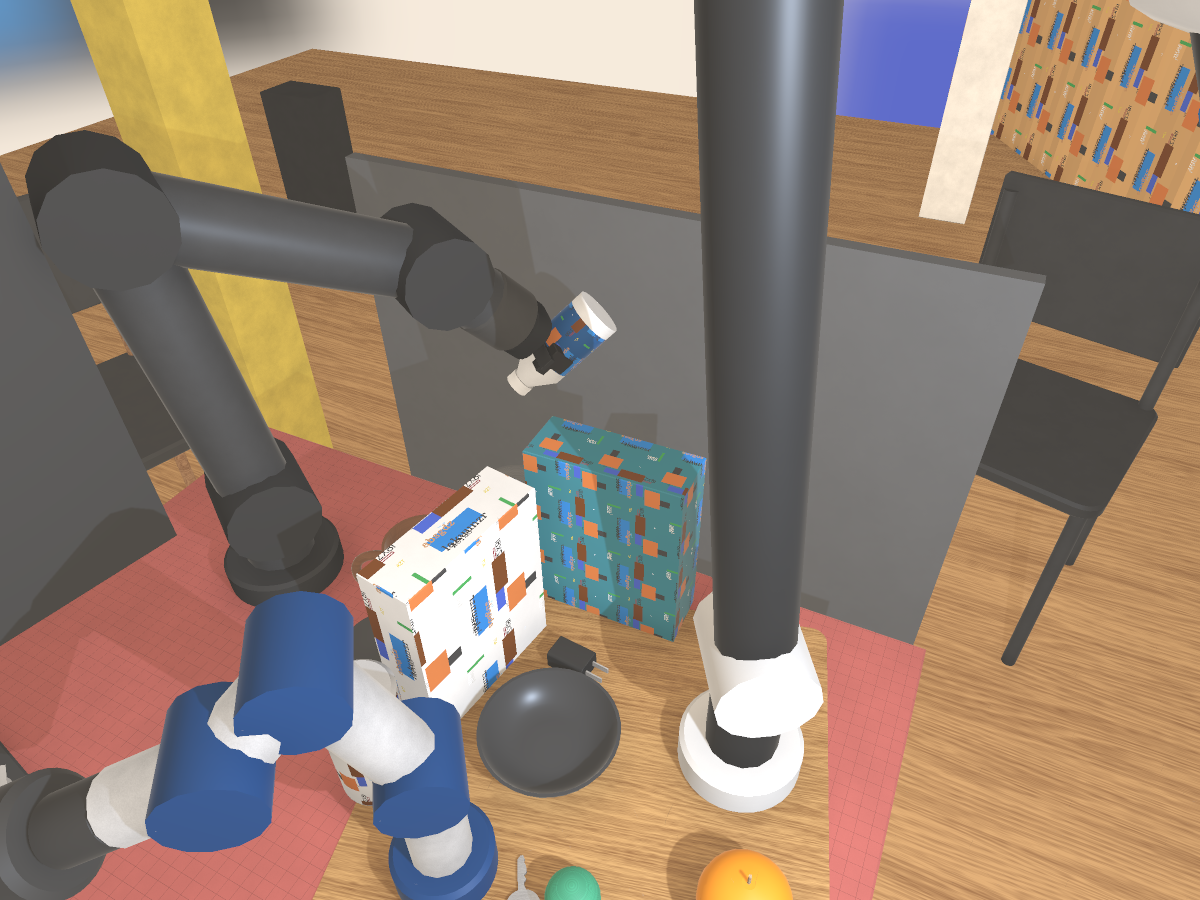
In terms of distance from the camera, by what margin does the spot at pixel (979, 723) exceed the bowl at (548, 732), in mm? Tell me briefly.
Around 891 millimeters deeper.
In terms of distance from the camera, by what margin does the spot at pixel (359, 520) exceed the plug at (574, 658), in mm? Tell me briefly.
Around 184 millimeters deeper.
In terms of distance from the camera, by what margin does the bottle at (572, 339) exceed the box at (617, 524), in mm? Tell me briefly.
Around 162 millimeters deeper.
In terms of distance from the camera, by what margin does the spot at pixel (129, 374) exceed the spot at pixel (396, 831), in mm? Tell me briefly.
Around 1273 millimeters deeper.
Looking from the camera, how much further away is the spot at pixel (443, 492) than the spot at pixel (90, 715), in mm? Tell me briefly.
About 238 millimeters further away.
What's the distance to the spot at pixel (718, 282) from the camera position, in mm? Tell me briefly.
The camera is 414 millimeters from the spot at pixel (718, 282).
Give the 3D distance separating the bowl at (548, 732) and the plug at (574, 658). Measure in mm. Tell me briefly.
Roughly 74 millimeters.
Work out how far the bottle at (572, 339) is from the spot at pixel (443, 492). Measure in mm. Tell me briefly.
Around 255 millimeters.
